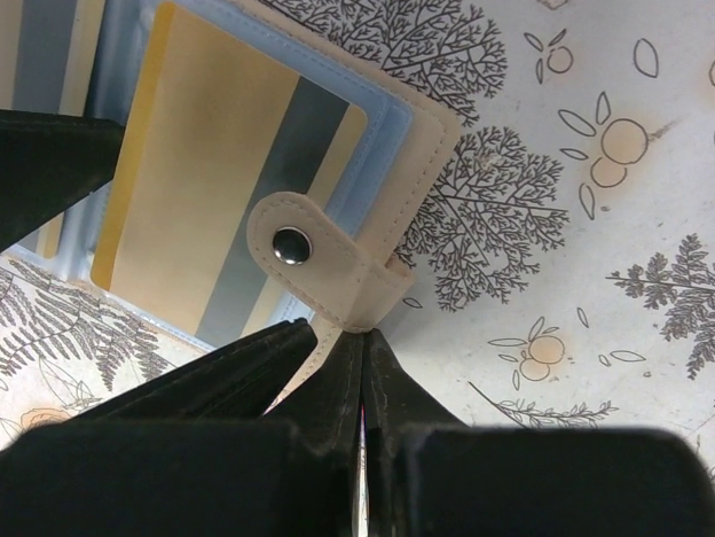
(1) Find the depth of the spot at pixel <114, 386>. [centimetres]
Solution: 18.3 cm
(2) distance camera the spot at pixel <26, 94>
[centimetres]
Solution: 13.9 cm
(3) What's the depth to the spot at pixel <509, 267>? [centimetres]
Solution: 13.4 cm
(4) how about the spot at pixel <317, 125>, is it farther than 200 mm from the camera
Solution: Nope
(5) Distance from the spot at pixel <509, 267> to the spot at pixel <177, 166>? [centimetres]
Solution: 9.1 cm
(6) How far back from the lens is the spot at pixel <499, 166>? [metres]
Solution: 0.123 m
